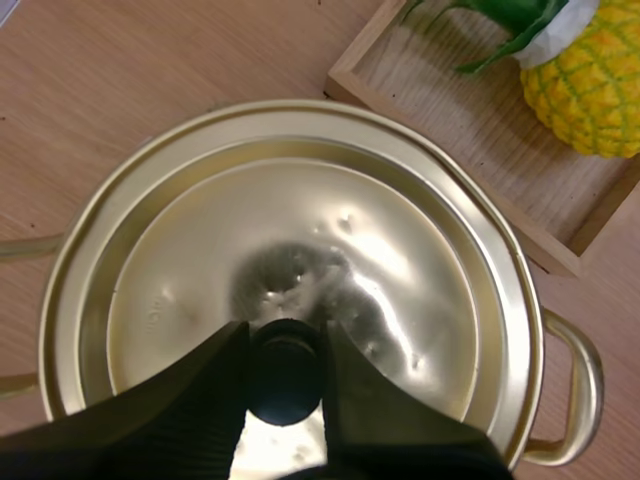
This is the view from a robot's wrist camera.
### Who's closer to the camera, the spot at (37, 267) or the spot at (184, 176)? Reply in plain English.
Closer: the spot at (184, 176)

### Give me the depth of the spot at (500, 293). A rough figure will do. Reply in plain English.
Somewhere near 13 cm.

### Depth estimate for the spot at (242, 41), please. A rough figure will do. Reply in plain English.
It's about 20 cm away.

### What's the additional depth of the spot at (200, 72) compared with the spot at (284, 130)? A rough figure will do. Reply in plain English.
Just about 7 cm.

### Camera-to-spot at (342, 47) range? A rough figure will do. Reply in plain English.
20 cm or so.

### How far from the spot at (37, 267) is the spot at (242, 41)? A rough figure will do. Reply in plain English.
Approximately 16 cm.

### I'm wondering how far the spot at (184, 176) is from the spot at (342, 47). A rough figure will do. Reply in plain English.
Best guess: 12 cm.

